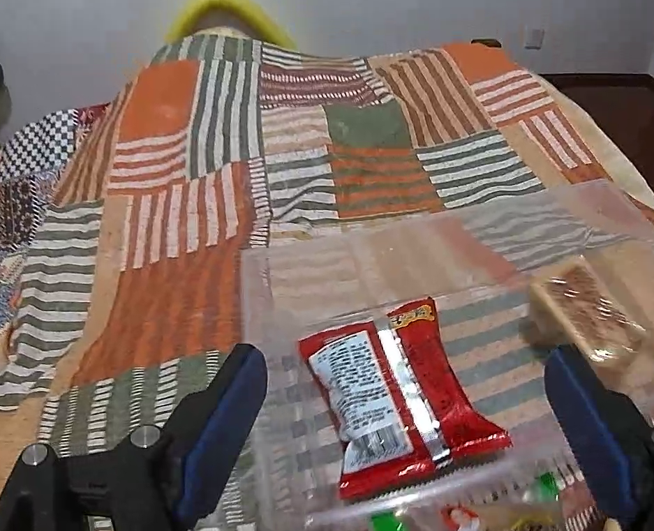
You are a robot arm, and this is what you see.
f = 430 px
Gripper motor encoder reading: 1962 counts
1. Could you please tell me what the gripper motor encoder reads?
The gripper motor encoder reads 1962 counts.
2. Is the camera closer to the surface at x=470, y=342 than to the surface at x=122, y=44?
Yes
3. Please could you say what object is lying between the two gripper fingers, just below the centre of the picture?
A shiny red packet
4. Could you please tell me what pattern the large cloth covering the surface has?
It has a patchwork pattern of striped and plain patches.
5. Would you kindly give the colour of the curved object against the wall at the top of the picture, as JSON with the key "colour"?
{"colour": "yellow"}
